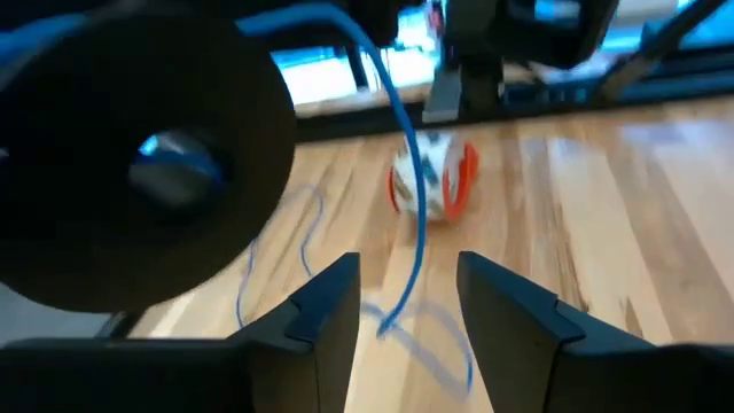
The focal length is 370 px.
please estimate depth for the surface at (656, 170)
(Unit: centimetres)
36.7
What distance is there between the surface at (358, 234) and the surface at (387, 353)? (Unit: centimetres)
14.9
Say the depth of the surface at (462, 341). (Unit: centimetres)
29.3
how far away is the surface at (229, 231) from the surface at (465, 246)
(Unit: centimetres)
29.5
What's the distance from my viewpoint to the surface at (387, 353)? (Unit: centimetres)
30.2
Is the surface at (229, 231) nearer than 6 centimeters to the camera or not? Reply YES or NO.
NO
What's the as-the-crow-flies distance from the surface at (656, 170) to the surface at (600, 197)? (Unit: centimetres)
6.7
